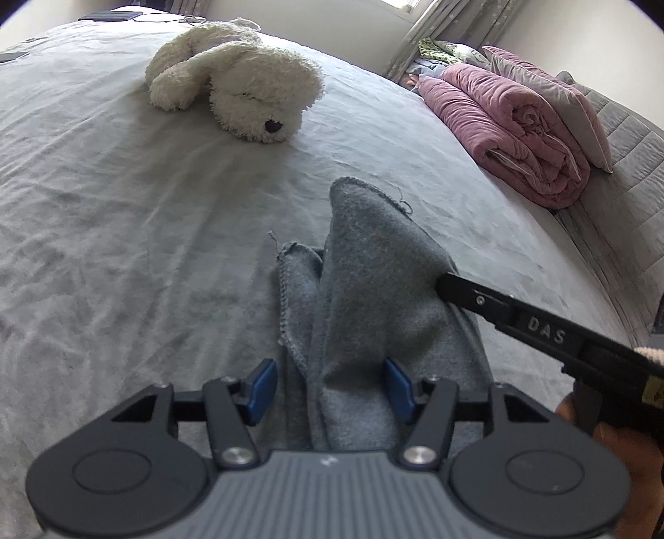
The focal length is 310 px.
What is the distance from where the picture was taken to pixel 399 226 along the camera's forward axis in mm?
172

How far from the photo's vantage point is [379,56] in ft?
5.779

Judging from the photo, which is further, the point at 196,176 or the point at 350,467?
the point at 196,176

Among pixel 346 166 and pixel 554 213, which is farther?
pixel 554 213

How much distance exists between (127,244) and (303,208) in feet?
0.519

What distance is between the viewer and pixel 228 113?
288 mm

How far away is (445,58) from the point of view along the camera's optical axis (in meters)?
1.324

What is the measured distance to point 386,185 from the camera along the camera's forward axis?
381 mm

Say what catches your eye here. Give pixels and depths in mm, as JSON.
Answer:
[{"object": "grey sweater", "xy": [373, 290], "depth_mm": 161}, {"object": "rolled pink quilt", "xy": [510, 128], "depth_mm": 718}, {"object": "grey bed", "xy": [124, 216], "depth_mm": 185}]

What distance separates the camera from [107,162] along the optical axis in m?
0.206

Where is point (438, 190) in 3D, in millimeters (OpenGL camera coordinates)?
(181, 166, -465)

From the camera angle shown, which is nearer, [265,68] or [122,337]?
[122,337]

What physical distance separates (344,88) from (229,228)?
0.663 metres

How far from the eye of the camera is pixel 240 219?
0.232 metres

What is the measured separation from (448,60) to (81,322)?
77.21 inches

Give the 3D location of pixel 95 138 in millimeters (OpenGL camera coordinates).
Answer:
(-229, 152, -214)

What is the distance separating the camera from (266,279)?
20.8cm

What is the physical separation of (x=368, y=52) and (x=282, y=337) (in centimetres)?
238.6
